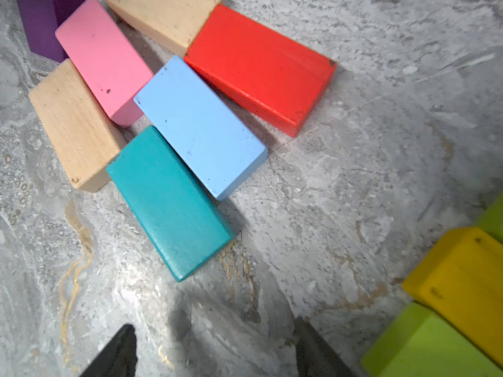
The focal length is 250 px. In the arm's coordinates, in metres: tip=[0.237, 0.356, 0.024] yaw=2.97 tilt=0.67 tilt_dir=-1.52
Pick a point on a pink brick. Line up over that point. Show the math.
Pink brick: pixel (111, 66)
Where the gripper would land: (225, 327)
Error right in the image ≈ -0.053 m
Error up in the image ≈ 0.111 m
Image right, in the arm's axes = (cos(yaw), sin(yaw)) = (cos(2.97), sin(2.97)) = (-0.985, 0.171)
Image up, in the arm's axes = (-sin(yaw), cos(yaw)) = (-0.171, -0.985)
Move = error right × image right + error up × image up = -0.053 × (-0.985, 0.171) + 0.111 × (-0.171, -0.985) = (0.033, -0.118) m
Goal = tip + move = (0.237, 0.356) + (0.033, -0.118) = (0.270, 0.238) m
Length of the move = √(0.033² + (-0.118)²) = 0.123 m
Lined up before the move (within 0.02 m)? 0.123 ≥ 0.02, so no
